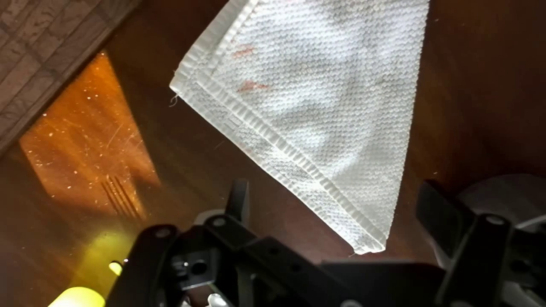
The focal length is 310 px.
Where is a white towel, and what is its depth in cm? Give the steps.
Position in the image: (296, 73)
Opposite edges: (177, 94), (408, 129)
Apparent size = sqrt((408 - 177)^2 + (129 - 94)^2) = 234 px
True size ≈ 20.5 cm
Depth = focal length * true size / apparent size = 310 * 20.5 / 234 = 27.2 cm
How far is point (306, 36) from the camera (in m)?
0.250
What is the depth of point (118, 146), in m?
0.304
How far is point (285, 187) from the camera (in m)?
0.317
